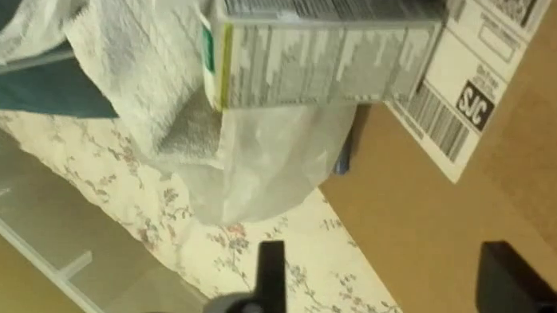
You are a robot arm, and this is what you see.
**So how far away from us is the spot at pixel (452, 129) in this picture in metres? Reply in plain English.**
The z-distance from the camera to the spot at pixel (452, 129) is 0.290 meters.

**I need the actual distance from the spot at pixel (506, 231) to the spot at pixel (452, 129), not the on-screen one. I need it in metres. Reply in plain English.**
The distance separating the spot at pixel (506, 231) and the spot at pixel (452, 129) is roughly 0.056 meters.

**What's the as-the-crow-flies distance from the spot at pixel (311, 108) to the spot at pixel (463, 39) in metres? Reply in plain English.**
The spot at pixel (463, 39) lies at a distance from the spot at pixel (311, 108) of about 0.083 meters.

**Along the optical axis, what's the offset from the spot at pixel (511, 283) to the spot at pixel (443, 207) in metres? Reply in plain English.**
Along the optical axis, the spot at pixel (443, 207) is offset behind the spot at pixel (511, 283) by 0.170 meters.

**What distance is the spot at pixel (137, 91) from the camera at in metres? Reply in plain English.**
The spot at pixel (137, 91) sits 0.288 meters from the camera.

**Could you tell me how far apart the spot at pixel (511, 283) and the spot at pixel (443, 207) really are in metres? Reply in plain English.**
The Euclidean distance from the spot at pixel (511, 283) to the spot at pixel (443, 207) measures 0.173 meters.

